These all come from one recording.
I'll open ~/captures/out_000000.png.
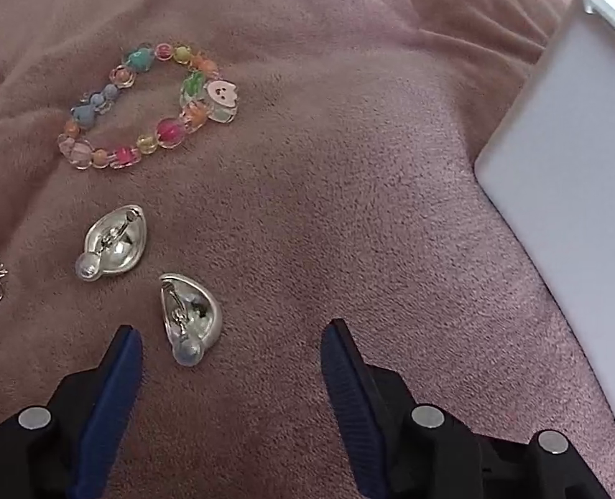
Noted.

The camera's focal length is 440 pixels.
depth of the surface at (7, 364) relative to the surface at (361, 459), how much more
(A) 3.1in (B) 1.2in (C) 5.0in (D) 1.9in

B

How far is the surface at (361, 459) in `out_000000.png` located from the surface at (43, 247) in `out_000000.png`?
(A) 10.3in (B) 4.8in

B

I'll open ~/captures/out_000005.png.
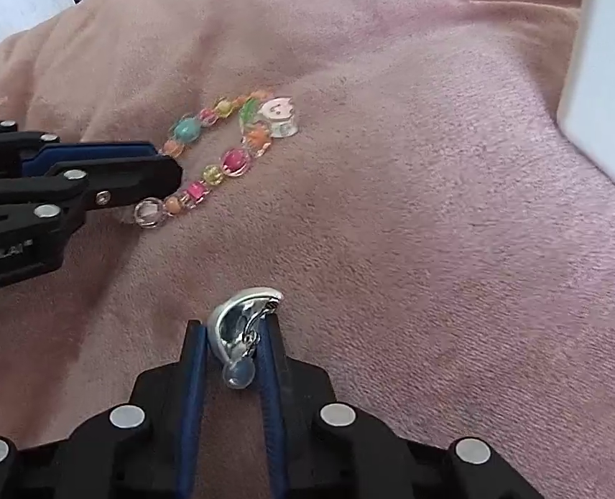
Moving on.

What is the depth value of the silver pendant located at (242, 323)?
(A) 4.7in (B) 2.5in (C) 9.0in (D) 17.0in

A

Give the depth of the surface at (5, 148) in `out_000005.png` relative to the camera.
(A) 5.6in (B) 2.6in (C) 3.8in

A

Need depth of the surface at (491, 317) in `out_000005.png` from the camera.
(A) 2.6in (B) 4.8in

B

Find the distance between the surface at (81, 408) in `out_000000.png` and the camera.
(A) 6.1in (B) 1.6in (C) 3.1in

C

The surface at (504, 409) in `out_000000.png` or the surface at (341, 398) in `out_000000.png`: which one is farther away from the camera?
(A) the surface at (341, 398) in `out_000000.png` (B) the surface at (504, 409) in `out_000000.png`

B

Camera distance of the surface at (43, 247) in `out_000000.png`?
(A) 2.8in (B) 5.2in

B

